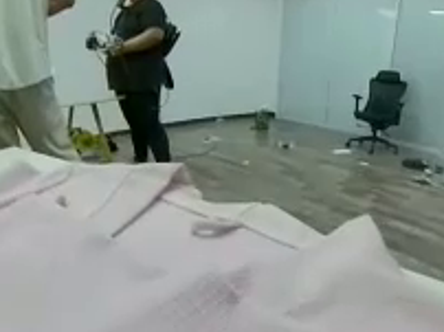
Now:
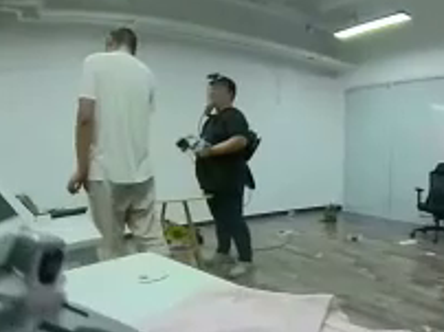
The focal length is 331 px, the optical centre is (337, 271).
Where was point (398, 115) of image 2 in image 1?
[341, 17]
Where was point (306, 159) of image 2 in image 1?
[237, 60]
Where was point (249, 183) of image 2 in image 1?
[167, 82]
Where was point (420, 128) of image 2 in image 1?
[364, 34]
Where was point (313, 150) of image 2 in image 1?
[246, 51]
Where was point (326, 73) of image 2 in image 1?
out of view
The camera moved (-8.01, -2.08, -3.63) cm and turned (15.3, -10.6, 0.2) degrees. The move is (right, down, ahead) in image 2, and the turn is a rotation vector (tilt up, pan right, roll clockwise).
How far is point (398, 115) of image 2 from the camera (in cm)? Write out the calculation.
In image 1: (341, 17)
Lens distortion: too large to triangulate
Depth ≈ 536.4 cm
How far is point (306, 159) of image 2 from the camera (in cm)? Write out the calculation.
In image 1: (237, 60)
Lens distortion: too large to triangulate
Depth ≈ 581.2 cm
